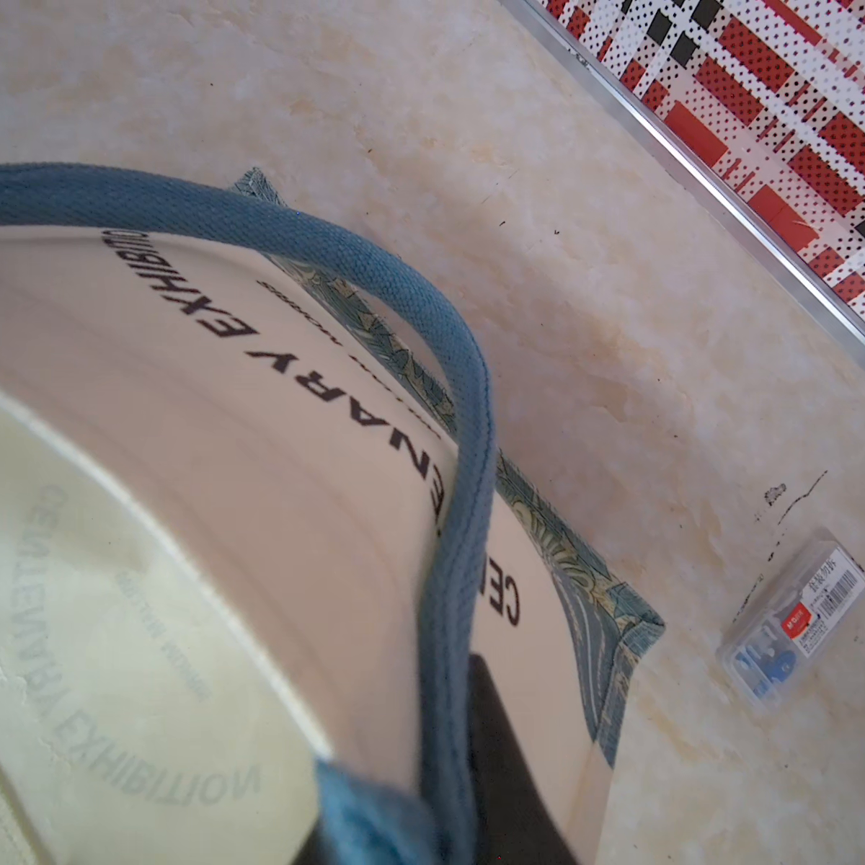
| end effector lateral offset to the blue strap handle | 0.5 centimetres to the left |
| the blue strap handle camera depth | 5.8 centimetres |
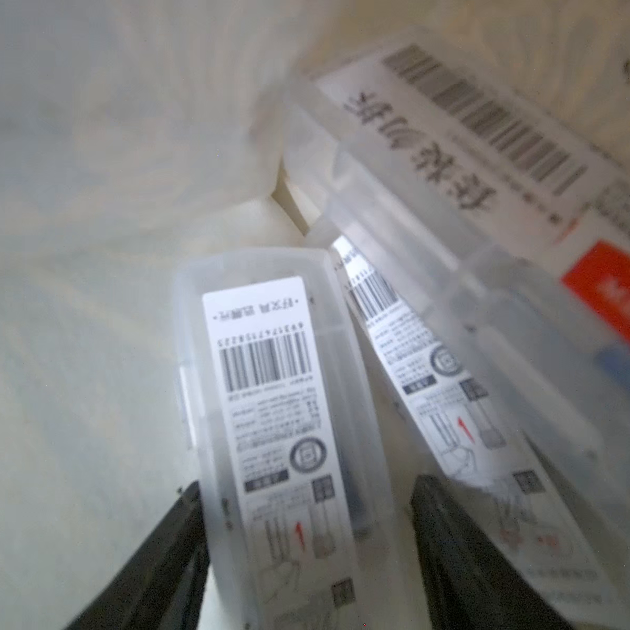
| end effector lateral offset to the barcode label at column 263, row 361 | 1.2 centimetres to the left |
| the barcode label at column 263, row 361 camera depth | 9.1 centimetres |
